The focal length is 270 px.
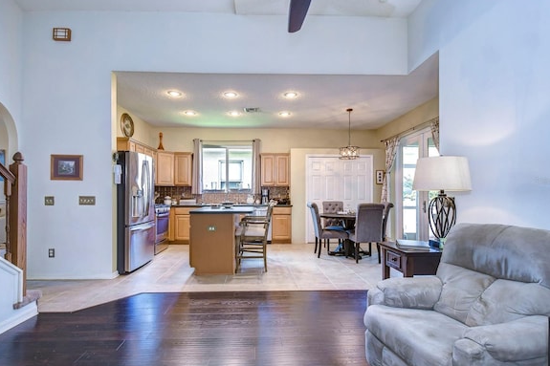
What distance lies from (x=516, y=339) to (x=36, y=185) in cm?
481

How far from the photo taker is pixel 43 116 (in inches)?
136

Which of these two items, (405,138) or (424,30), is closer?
(424,30)

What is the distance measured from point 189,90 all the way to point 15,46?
2198mm

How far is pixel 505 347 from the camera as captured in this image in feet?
4.00

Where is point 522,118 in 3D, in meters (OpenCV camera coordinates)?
(1.82, -0.47, 2.08)

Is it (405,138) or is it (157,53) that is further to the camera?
(405,138)

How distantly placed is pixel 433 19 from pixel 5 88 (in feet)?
17.0

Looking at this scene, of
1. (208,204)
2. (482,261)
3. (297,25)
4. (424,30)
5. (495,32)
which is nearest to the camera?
(482,261)

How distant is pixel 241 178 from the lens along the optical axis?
22.2 feet

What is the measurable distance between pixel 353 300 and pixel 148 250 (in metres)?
3.16

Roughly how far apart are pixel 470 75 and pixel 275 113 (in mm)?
3326

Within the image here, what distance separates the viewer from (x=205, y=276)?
12.1 ft

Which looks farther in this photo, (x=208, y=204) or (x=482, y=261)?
(x=208, y=204)

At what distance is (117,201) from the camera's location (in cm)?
367

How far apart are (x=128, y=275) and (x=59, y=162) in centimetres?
178

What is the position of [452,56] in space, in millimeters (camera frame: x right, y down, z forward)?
(1819, -1299, 2855)

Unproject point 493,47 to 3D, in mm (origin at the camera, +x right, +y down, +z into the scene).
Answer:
(1813, -1135, 2335)

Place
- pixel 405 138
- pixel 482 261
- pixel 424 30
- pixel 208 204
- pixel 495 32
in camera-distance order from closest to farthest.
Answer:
pixel 482 261 < pixel 495 32 < pixel 424 30 < pixel 405 138 < pixel 208 204

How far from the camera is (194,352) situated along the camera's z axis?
6.60ft

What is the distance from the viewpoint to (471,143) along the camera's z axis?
2.59 m

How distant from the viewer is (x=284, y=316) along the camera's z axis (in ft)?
8.50

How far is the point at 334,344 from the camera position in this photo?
216cm
